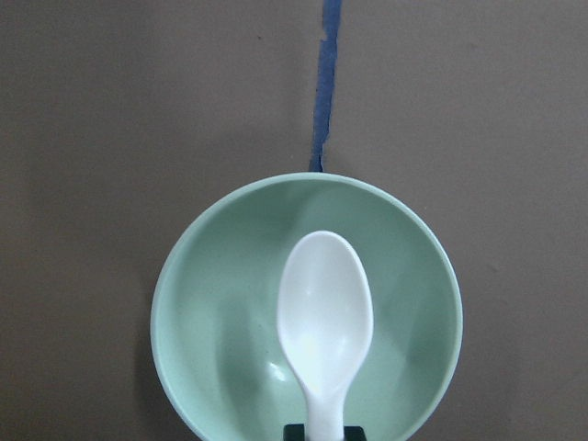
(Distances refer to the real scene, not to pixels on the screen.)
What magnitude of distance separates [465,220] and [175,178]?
0.540 ft

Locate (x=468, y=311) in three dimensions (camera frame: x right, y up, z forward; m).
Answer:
(0.101, -0.052, 0.249)

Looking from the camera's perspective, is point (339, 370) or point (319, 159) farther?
point (319, 159)

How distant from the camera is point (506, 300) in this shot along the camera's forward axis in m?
0.249

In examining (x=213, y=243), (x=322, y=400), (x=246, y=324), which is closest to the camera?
(x=322, y=400)

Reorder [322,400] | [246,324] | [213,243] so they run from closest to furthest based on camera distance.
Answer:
[322,400], [213,243], [246,324]

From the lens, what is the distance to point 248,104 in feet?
0.763

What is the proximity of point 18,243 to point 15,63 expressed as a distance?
3.76 inches

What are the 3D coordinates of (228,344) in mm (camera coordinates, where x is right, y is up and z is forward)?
(-34, -63, 219)

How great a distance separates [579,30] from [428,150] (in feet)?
0.355

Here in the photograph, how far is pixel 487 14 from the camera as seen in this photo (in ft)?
0.771

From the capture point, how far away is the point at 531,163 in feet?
0.798

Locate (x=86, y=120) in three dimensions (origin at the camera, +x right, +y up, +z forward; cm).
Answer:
(-11.1, 5.5, 22.9)

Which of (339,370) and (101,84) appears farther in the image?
(101,84)

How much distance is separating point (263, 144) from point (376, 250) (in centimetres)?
8.4

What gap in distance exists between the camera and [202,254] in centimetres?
20.1

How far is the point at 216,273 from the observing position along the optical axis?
21.3cm

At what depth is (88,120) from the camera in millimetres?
229

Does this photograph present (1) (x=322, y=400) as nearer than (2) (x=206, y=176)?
Yes

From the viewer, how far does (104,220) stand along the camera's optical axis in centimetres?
23.4

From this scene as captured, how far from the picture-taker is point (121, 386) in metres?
0.241

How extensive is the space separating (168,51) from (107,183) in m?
0.078

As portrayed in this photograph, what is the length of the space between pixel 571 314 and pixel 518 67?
0.147m
